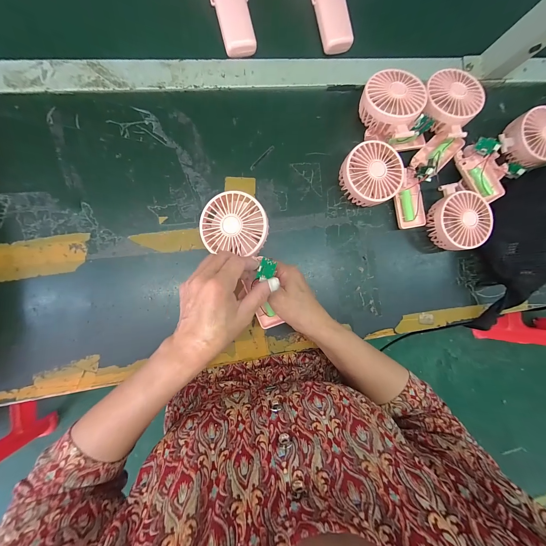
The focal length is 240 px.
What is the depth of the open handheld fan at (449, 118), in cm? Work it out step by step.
Endpoints: (451, 68), (429, 179)
Physical size ≈ 17.4 cm
Apparent size = √((451 − 429)² + (179 − 68)²) = 113 px
Depth = focal length × physical size ÷ apparent size = 240 × 17.4 ÷ 113 = 37.0 cm
